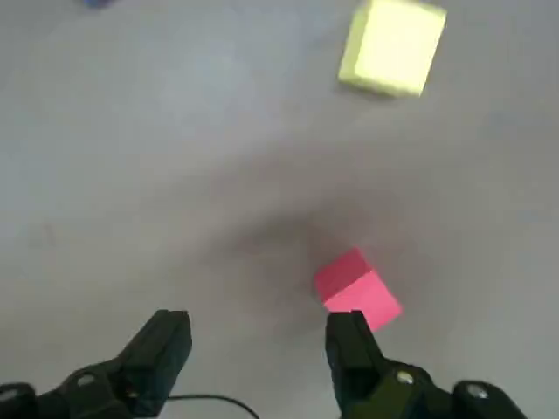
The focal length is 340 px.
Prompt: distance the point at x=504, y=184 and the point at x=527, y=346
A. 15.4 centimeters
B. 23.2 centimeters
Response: B. 23.2 centimeters

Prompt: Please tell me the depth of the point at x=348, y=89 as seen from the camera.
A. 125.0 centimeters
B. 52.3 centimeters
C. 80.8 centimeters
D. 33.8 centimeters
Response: D. 33.8 centimeters

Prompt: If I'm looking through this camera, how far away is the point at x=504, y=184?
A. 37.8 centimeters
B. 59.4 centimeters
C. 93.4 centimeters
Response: A. 37.8 centimeters

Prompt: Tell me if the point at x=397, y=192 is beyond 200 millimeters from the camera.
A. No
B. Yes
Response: B. Yes

